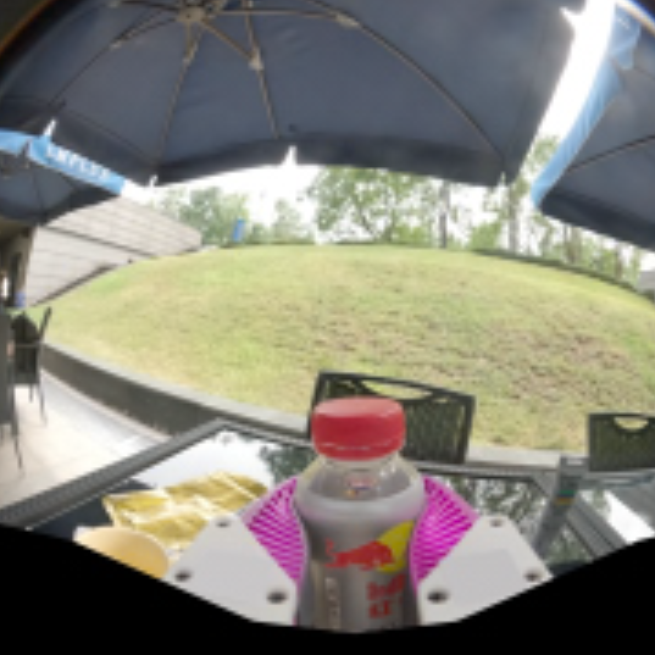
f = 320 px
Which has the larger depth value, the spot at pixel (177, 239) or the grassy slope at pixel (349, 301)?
The spot at pixel (177, 239)

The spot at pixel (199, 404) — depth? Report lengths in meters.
2.204 meters

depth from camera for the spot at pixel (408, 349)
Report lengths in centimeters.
335.6 centimeters

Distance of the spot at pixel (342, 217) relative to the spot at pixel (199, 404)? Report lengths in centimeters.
385.2 centimeters

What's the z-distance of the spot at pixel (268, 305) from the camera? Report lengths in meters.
4.178 meters

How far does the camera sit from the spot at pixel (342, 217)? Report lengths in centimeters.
501.9 centimeters

